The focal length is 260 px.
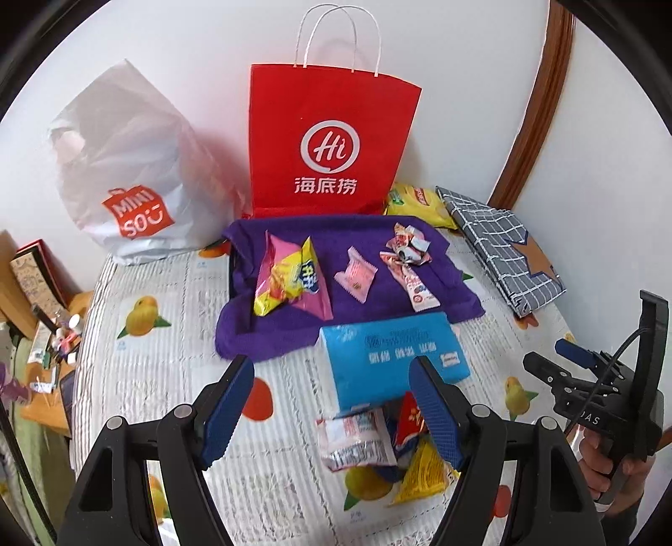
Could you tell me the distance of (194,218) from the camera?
0.32 m

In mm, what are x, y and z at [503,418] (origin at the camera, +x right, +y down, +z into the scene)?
(236, 173, 264)

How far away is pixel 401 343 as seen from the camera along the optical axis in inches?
9.94

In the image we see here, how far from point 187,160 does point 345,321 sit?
0.962 feet

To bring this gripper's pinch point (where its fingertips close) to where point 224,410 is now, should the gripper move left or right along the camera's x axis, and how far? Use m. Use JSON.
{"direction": "left", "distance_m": 0.037}

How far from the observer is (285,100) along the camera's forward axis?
253 millimetres

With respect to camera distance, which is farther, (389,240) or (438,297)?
(389,240)

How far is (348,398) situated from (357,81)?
363 mm

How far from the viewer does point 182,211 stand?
29.3cm

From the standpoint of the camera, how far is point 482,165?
0.55 metres

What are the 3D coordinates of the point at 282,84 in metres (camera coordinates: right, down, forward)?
(-0.059, -0.250, 0.233)

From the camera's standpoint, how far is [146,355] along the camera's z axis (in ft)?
0.84

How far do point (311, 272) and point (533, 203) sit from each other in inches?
26.43

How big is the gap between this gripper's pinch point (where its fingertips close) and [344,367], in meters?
0.11

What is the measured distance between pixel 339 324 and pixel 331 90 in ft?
0.99

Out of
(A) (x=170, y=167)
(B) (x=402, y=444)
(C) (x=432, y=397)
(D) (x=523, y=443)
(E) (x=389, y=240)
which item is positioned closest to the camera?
(D) (x=523, y=443)

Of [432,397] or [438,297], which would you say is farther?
[438,297]

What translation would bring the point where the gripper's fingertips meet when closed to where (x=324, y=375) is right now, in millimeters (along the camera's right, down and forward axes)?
(-7, 52, 128)

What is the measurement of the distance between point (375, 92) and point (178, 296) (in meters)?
0.38

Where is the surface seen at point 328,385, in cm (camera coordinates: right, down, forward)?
(-0.2, 9.0, 23.8)

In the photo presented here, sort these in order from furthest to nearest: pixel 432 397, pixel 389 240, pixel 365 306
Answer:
pixel 389 240 > pixel 365 306 > pixel 432 397

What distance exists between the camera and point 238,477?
7.72 inches

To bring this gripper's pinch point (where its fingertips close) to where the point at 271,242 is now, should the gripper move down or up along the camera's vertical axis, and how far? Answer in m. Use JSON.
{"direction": "up", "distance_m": 0.096}

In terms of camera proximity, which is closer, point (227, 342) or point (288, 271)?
point (227, 342)

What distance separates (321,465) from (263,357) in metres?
0.13

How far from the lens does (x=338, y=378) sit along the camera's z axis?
225mm

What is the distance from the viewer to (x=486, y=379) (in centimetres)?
30.2
